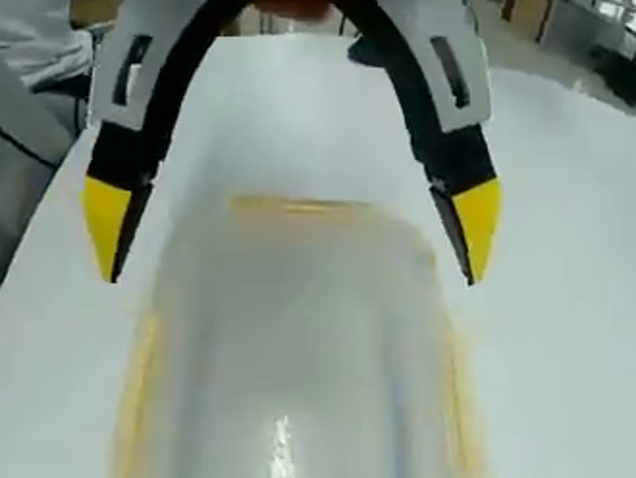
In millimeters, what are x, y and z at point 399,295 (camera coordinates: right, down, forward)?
(50, 33, 241)

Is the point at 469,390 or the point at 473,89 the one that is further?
the point at 469,390

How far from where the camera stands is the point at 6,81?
28.4 cm

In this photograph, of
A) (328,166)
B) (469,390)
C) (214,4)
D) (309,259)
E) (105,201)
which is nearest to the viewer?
(214,4)

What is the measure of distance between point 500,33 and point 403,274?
4.697 meters

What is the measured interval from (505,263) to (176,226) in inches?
9.13

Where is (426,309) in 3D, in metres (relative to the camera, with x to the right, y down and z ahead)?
(0.066, 0.040, 0.236)

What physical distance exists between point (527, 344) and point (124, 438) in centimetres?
24.0

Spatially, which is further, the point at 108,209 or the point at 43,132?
the point at 43,132

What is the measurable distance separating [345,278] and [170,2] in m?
0.182

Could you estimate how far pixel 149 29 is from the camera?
11.2cm

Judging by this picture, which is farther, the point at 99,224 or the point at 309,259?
the point at 309,259

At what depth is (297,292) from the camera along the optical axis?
236mm

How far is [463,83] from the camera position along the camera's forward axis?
0.395ft

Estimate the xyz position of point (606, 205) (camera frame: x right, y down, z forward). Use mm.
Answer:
(303, -57, 354)

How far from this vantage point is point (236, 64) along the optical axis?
18.59 inches

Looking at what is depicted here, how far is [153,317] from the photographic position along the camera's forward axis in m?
0.217

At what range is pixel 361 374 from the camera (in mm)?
202

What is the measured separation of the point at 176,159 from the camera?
32.4 centimetres

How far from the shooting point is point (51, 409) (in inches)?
6.73

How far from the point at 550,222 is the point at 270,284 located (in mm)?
245

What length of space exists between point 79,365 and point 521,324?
0.886 ft

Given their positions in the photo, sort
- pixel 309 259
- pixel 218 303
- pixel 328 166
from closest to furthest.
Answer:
pixel 218 303 < pixel 309 259 < pixel 328 166
